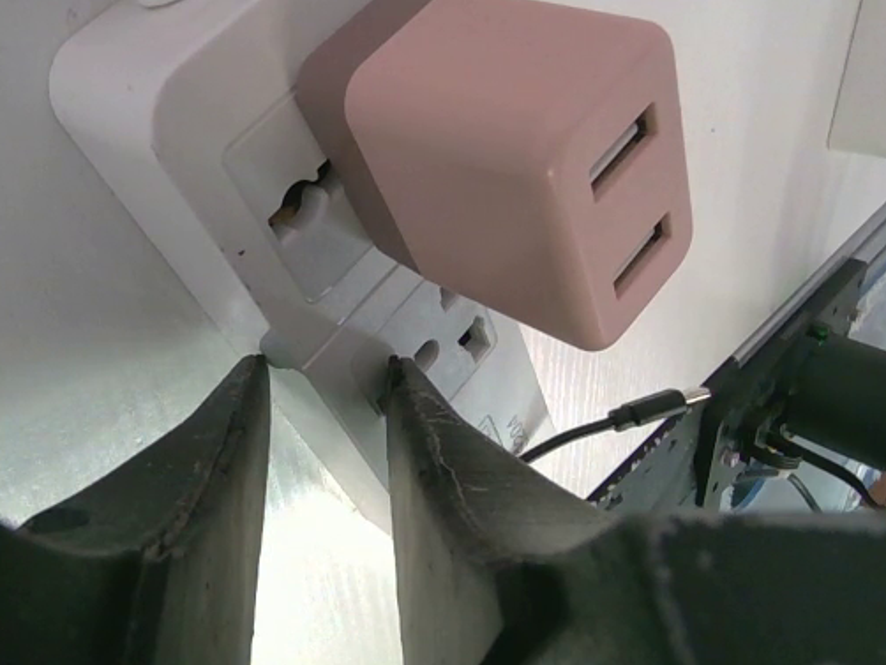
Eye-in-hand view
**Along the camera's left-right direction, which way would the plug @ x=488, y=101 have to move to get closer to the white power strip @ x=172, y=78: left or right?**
left

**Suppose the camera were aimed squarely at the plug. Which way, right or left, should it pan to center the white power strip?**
left

